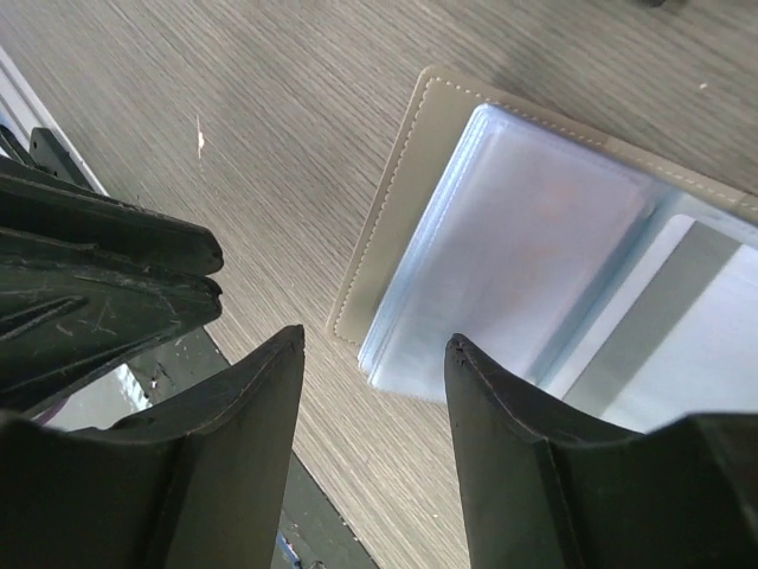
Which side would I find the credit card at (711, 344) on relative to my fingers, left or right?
right
